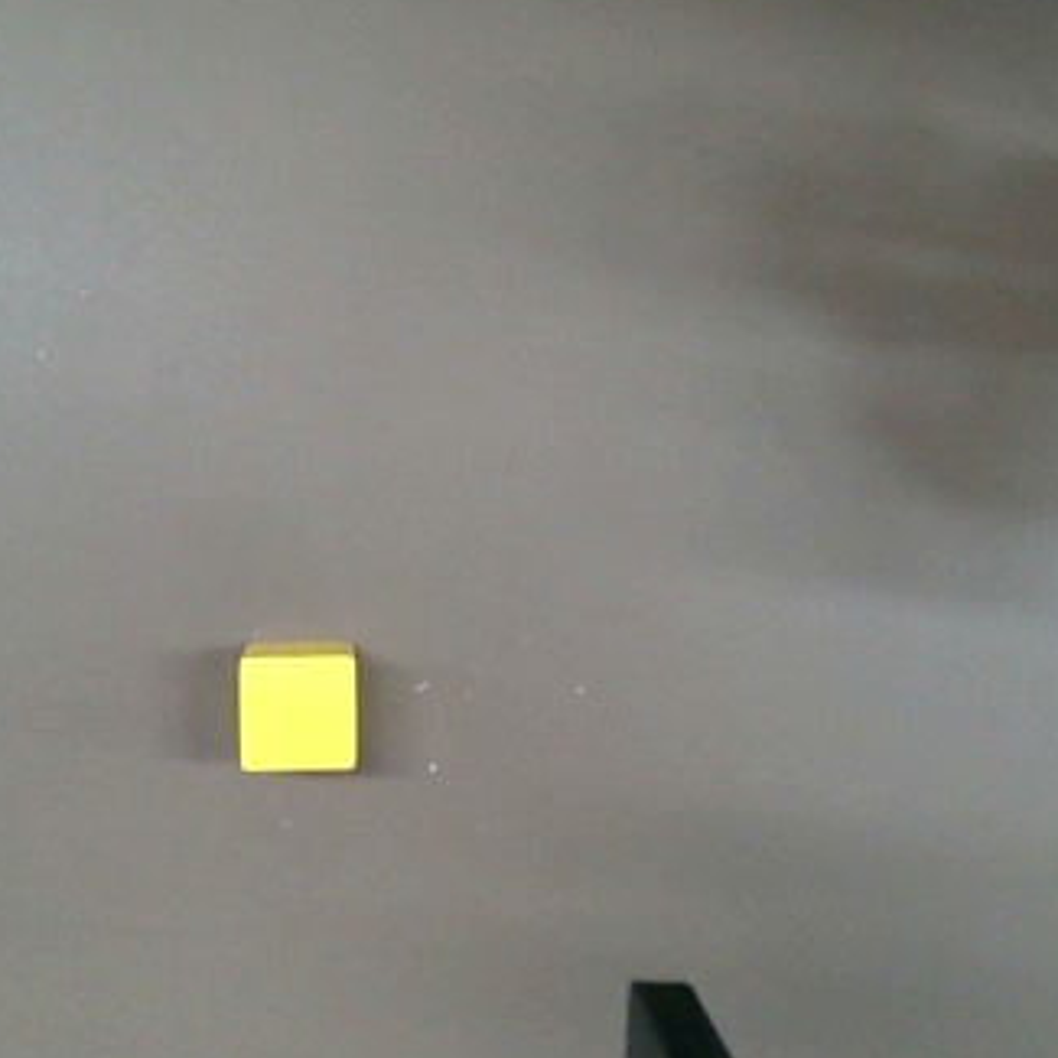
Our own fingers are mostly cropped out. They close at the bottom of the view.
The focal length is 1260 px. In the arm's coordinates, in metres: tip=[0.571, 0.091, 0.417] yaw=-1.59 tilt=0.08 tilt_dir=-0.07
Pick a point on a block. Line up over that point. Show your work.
Block: at (297, 708)
Where the gripper would land: (316, 664)
Offset right in the picture ≈ -0.009 m
Offset up in the picture ≈ -0.018 m
Picture right, in the arm's axes = (cos(yaw), sin(yaw)) = (cos(-1.59), sin(-1.59)) = (-0.019, -1.000)
Picture up, in the arm's axes = (-sin(yaw), cos(yaw)) = (1.000, -0.019)
Move = offset right × picture right + offset up × picture up = -0.009 × (-0.019, -1.000) + (-0.018) × (1.000, -0.019) = (-0.018, 0.009) m
Goal = tip + move = (0.571, 0.091) + (-0.018, 0.009) = (0.553, 0.100) m
Length of the move = √((-0.018)² + 0.009²) = 0.02012 m
Lined up before moving (within 0.02 m)? 0.02012 ≥ 0.02, so no
